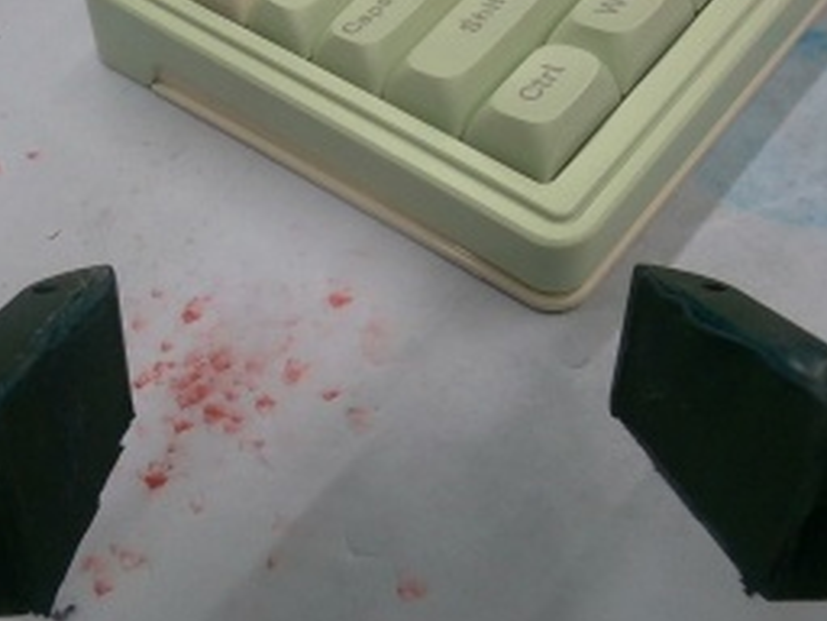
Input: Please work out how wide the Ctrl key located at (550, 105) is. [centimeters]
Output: Roughly 2.2 cm
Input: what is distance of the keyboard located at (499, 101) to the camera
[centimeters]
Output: Roughly 11.8 cm
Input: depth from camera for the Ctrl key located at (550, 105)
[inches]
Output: Roughly 4.5 in
